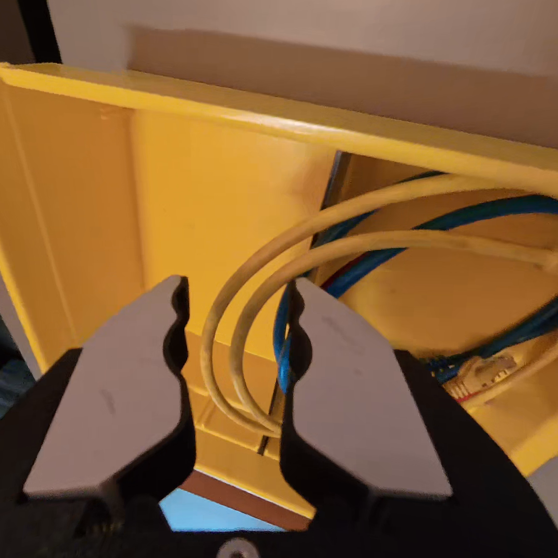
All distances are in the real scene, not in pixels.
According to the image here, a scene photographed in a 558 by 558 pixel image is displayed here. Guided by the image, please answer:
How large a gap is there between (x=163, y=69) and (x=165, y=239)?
0.104 m

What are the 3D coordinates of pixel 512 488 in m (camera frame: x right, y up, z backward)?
(0.039, -0.036, -0.063)

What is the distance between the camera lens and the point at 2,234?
6.29 inches

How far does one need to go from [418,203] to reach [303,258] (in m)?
0.096

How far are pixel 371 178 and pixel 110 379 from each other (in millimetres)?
168

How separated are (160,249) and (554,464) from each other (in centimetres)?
32.6

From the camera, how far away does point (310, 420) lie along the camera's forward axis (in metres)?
0.072

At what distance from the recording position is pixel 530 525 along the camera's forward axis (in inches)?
2.28

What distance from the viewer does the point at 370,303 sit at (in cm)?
24.3

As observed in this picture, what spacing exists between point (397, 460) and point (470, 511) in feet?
0.041

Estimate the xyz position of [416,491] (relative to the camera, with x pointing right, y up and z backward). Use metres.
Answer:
(0.023, -0.036, -0.061)

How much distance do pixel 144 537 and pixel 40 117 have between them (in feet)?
0.601

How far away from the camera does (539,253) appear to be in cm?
14.2

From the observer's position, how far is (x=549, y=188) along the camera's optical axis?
9.4 centimetres

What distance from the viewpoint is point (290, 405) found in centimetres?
7.4

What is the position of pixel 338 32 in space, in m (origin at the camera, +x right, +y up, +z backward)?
(0.024, 0.107, -0.176)

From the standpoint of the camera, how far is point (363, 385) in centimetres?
8.2

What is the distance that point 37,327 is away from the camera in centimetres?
19.4
